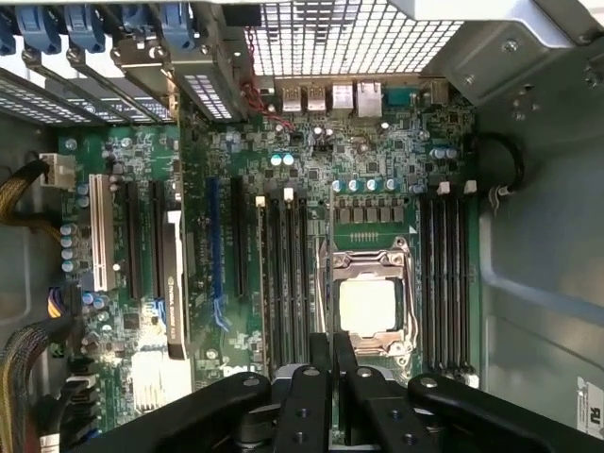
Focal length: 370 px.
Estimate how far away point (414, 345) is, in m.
0.29
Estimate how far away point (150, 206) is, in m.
0.28
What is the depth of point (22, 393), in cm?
20.7
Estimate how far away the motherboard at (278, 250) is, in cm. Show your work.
Physical span ≈ 31.9 cm
Opposite edges: (66, 275), (476, 228)
Span in the image = √((476 - 66)² + (275 - 228)²) = 413 px
Distance from the camera = focal length × physical span / span in the image = 370 × 31.9 / 413 = 28.6 cm
